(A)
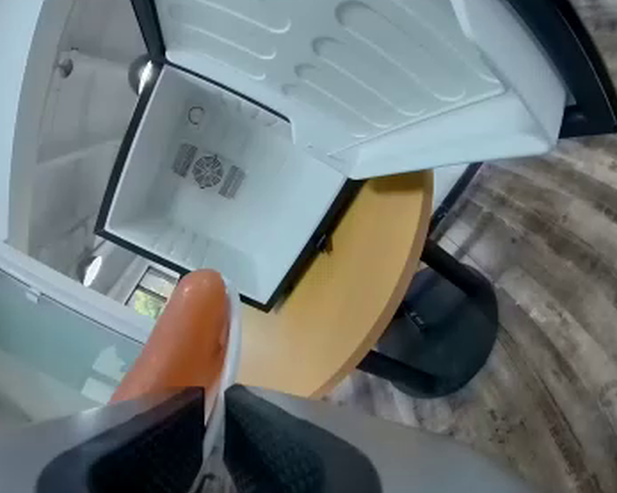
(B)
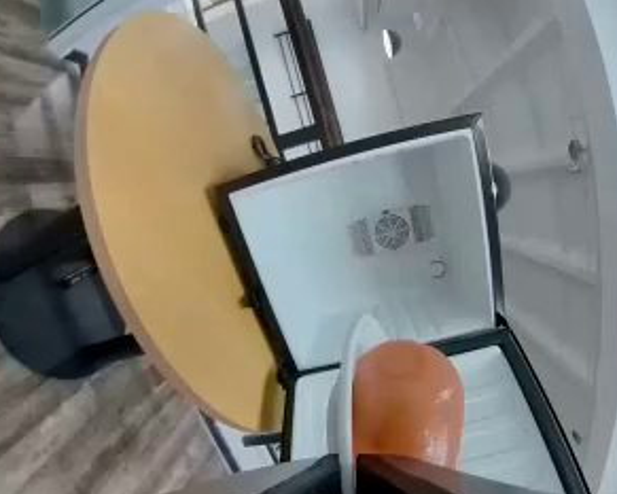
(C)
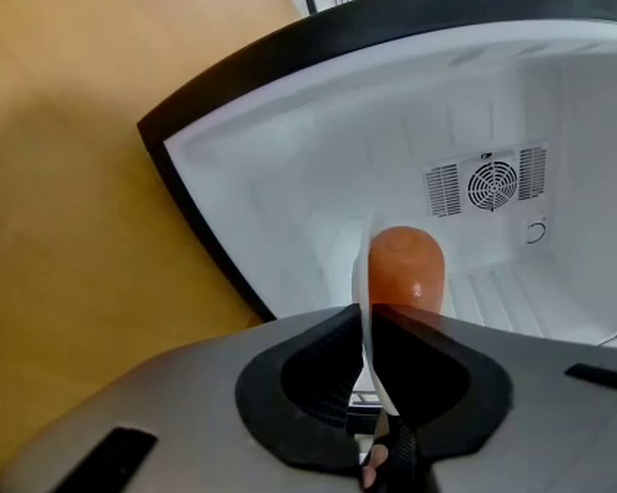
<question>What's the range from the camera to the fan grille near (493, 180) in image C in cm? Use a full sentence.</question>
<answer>The camera depth at the fan grille near (493, 180) in image C is 24.5 centimeters.</answer>
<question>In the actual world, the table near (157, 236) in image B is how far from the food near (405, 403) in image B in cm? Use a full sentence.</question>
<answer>A straight line from the table near (157, 236) in image B to the food near (405, 403) in image B would be 42.7 centimeters long.</answer>
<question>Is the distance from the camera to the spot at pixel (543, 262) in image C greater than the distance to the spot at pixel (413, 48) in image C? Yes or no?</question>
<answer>yes</answer>
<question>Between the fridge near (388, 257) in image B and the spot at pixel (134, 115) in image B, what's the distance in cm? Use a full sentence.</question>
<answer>The vector from the fridge near (388, 257) in image B to the spot at pixel (134, 115) in image B has a length of 60.5 centimeters.</answer>
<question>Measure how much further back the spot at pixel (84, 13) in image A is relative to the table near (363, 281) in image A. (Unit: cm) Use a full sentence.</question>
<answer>The spot at pixel (84, 13) in image A is more remote from the camera than the table near (363, 281) in image A by 107.9 centimeters.</answer>
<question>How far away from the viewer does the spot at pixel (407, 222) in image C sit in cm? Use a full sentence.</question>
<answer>The z-distance from the camera to the spot at pixel (407, 222) in image C is 34.8 centimeters.</answer>
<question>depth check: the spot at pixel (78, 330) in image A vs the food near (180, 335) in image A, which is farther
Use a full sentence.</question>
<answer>Looking at the spot at pixel (78, 330) in image A and the food near (180, 335) in image A, the one further back is the spot at pixel (78, 330) in image A.</answer>
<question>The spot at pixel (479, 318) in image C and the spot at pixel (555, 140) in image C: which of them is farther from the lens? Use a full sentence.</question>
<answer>Comparing the spot at pixel (479, 318) in image C with the spot at pixel (555, 140) in image C, the object at greater depth is the spot at pixel (479, 318) in image C.</answer>
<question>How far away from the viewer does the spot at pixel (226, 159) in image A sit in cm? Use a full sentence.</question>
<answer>From where the picture was taken, the spot at pixel (226, 159) in image A is about 69.6 centimeters away.</answer>
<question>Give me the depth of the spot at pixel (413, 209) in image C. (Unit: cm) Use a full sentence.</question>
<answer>The spot at pixel (413, 209) in image C lies at roughly 32.8 centimeters from the camera.</answer>
